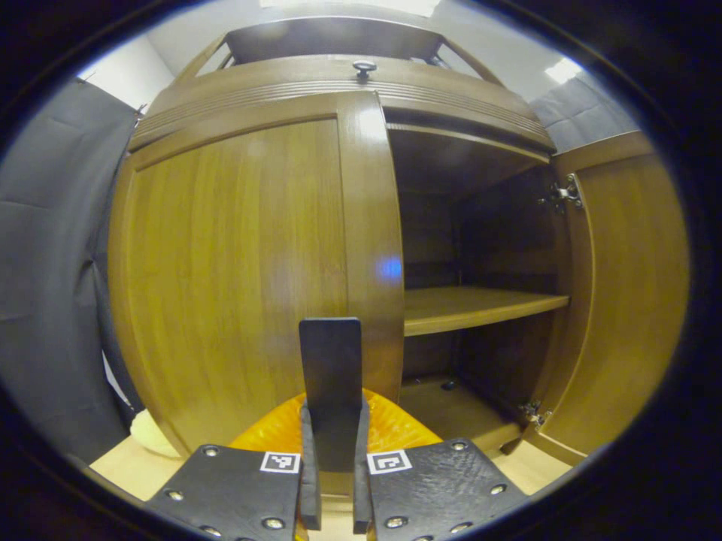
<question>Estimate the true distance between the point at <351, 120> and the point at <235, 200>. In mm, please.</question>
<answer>110 mm</answer>
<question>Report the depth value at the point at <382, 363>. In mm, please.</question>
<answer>152 mm</answer>
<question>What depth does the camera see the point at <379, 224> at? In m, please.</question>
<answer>0.15 m</answer>
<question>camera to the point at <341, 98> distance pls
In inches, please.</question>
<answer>6 in</answer>
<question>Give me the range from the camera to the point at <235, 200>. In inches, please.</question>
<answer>6 in</answer>
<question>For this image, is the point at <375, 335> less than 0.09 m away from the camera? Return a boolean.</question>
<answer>false</answer>
